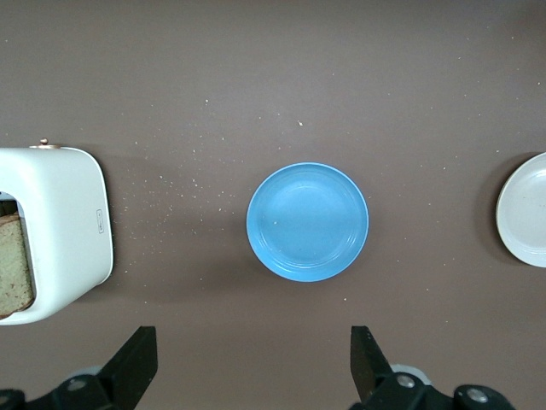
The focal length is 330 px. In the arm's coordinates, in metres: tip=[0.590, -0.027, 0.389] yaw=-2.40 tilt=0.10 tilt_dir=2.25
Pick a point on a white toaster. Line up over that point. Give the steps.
White toaster: pixel (55, 183)
Where the gripper would land: (271, 203)
Gap right in the picture ≈ -0.271 m
Gap up in the picture ≈ 0.052 m
Picture right, in the arm's axes = (cos(yaw), sin(yaw)) = (cos(-2.40), sin(-2.40)) = (-0.737, -0.675)
Picture up, in the arm's axes = (-sin(yaw), cos(yaw)) = (0.675, -0.737)
Move = gap right × picture right + gap up × picture up = -0.271 × (-0.737, -0.675) + 0.052 × (0.675, -0.737) = (0.235, 0.145) m
New position = tip + move = (0.590, -0.027) + (0.235, 0.145) = (0.825, 0.118) m
Distance to move = √(0.235² + 0.145²) = 0.276 m
Lined up to begin with (within 0.02 m)? 0.276 ≥ 0.02, so no
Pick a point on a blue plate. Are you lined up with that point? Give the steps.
Blue plate: pixel (308, 211)
Where the gripper would land: (271, 203)
Gap right in the picture ≈ 0.062 m
Gap up in the picture ≈ -0.015 m
Picture right, in the arm's axes = (cos(yaw), sin(yaw)) = (cos(-2.40), sin(-2.40)) = (-0.737, -0.675)
Picture up, in the arm's axes = (-sin(yaw), cos(yaw)) = (0.675, -0.737)
Move = gap right × picture right + gap up × picture up = 0.062 × (-0.737, -0.675) + (-0.015) × (0.675, -0.737) = (-0.056, -0.031) m
New position = tip + move = (0.590, -0.027) + (-0.056, -0.031) = (0.534, -0.058) m
Distance to move = √((-0.056)² + (-0.031)²) = 0.064 m
Lined up (within 0.02 m)? 0.064 ≥ 0.02, so no
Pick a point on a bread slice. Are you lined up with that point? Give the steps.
Bread slice: pixel (15, 284)
Where the gripper would land: (271, 203)
Gap right in the picture ≈ -0.298 m
Gap up in the picture ≈ -0.060 m
Picture right, in the arm's axes = (cos(yaw), sin(yaw)) = (cos(-2.40), sin(-2.40)) = (-0.737, -0.675)
Picture up, in the arm's axes = (-sin(yaw), cos(yaw)) = (0.675, -0.737)
Move = gap right × picture right + gap up × picture up = -0.298 × (-0.737, -0.675) + (-0.060) × (0.675, -0.737) = (0.179, 0.245) m
New position = tip + move = (0.590, -0.027) + (0.179, 0.245) = (0.769, 0.218) m
Distance to move = √(0.179² + 0.245²) = 0.303 m
Lined up (within 0.02 m)? 0.303 ≥ 0.02, so no
